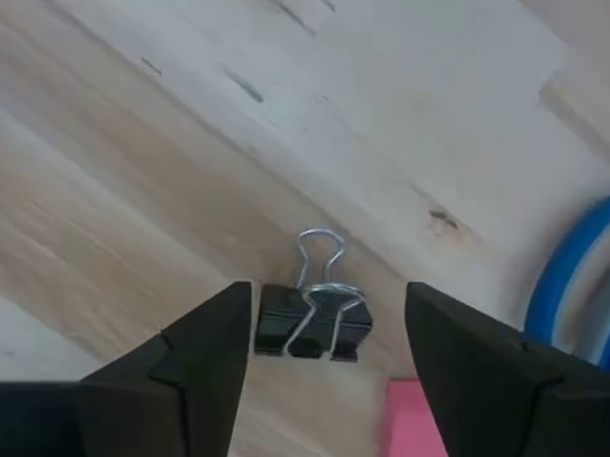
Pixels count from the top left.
Please tell me how far I should go up or down in the gripper's frame to center on the small black binder clip located at (x=314, y=328). Answer: 1.6 cm down in the wrist view.
Along the approach direction, how far is the small black binder clip located at (x=314, y=328) past the fingertips? Answer: That'd be 0.9 cm.
Give the horizontal offset in the image from the fingertips to the small black binder clip located at (x=314, y=328). Answer: 0.3 cm left, more or less.
